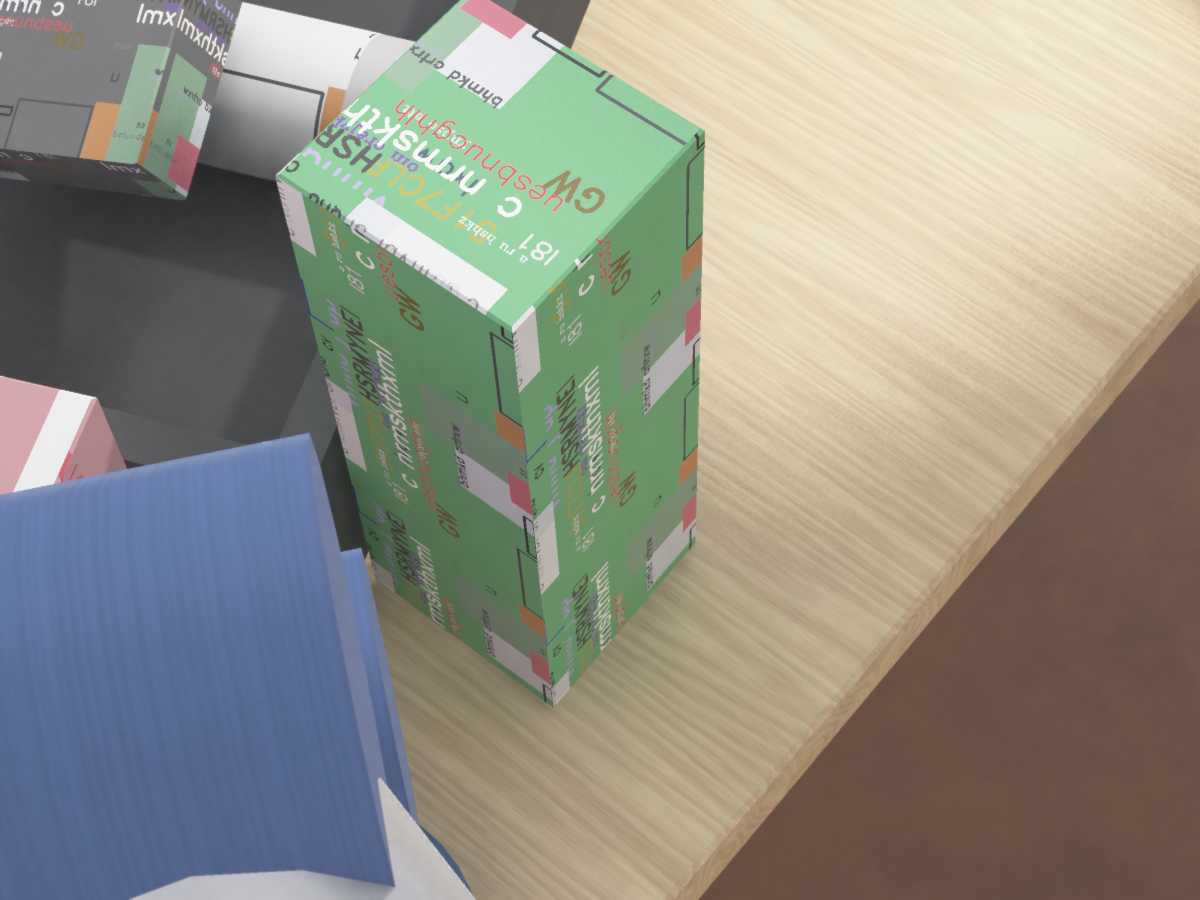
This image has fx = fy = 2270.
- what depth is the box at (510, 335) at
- Roughly 0.48 m from the viewpoint.
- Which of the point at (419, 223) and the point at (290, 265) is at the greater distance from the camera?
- The point at (290, 265) is further.
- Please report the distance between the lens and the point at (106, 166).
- Estimated at 0.67 m.
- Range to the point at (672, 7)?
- Roughly 0.79 m from the viewpoint.
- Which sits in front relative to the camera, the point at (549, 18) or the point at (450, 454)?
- It's the point at (450, 454).
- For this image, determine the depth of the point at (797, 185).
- Approximately 0.75 m.
